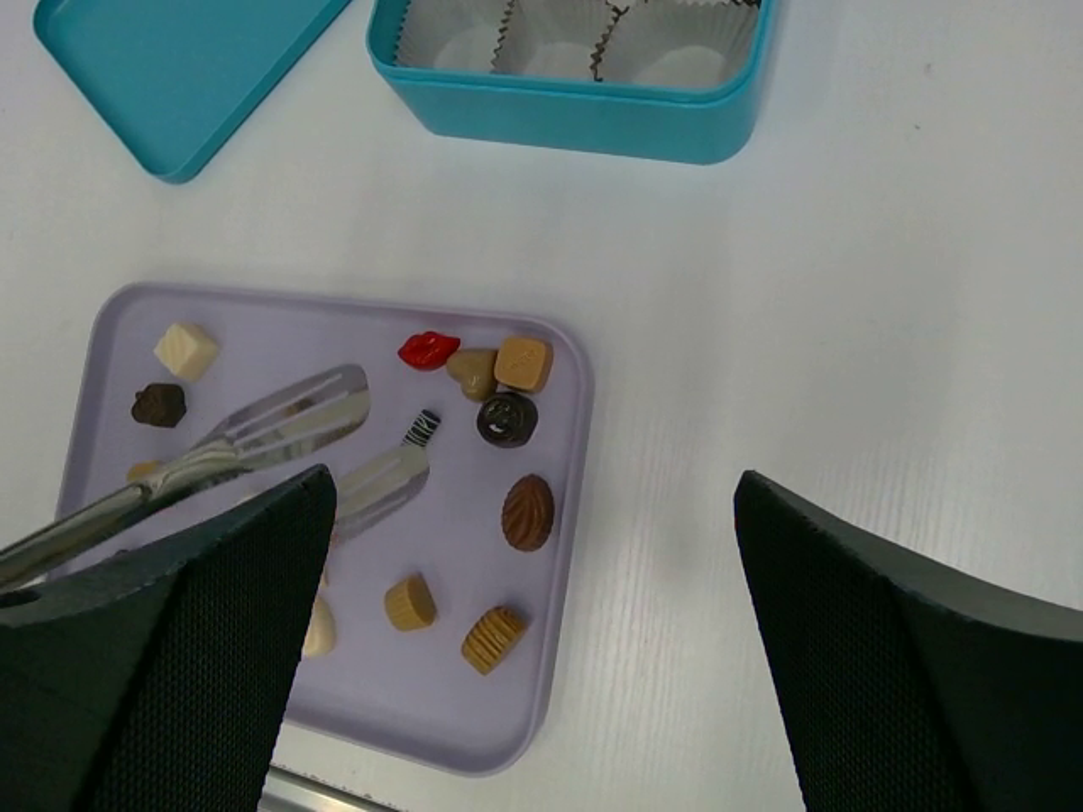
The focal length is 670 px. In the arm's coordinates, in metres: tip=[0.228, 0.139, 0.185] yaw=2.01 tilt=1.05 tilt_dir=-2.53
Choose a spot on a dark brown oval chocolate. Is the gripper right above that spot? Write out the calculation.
Dark brown oval chocolate: pixel (528, 511)
Spot straight below the gripper: (641, 496)
Gap right in the image: about -0.051 m
Gap up in the image: about -0.008 m
Image right, in the arm's axes = (cos(yaw), sin(yaw)) = (cos(2.01), sin(2.01)) = (-0.425, 0.905)
Image up, in the arm's axes = (-sin(yaw), cos(yaw)) = (-0.905, -0.425)
Move = gap right * image right + gap up * image up = -0.051 * (-0.425, 0.905) + (-0.008) * (-0.905, -0.425) = (0.029, -0.043) m
Goal = tip + move = (0.228, 0.139) + (0.029, -0.043) = (0.257, 0.096) m
Distance to move = sqrt(0.029^2 + (-0.043)^2) = 0.052 m
Lined up (within 0.02 m)? 0.052 >= 0.02, so no
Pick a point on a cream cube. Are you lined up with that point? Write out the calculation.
Cream cube: pixel (186, 347)
Spot straight below the gripper: (641, 496)
Gap right in the image: about -0.252 m
Gap up in the image: about 0.081 m
Image right, in the arm's axes = (cos(yaw), sin(yaw)) = (cos(2.01), sin(2.01)) = (-0.425, 0.905)
Image up, in the arm's axes = (-sin(yaw), cos(yaw)) = (-0.905, -0.425)
Move = gap right * image right + gap up * image up = -0.252 * (-0.425, 0.905) + 0.081 * (-0.905, -0.425) = (0.034, -0.262) m
Goal = tip + move = (0.228, 0.139) + (0.034, -0.262) = (0.262, -0.123) m
Distance to move = sqrt(0.034^2 + (-0.262)^2) = 0.264 m
Lined up (within 0.02 m)? 0.264 >= 0.02, so no
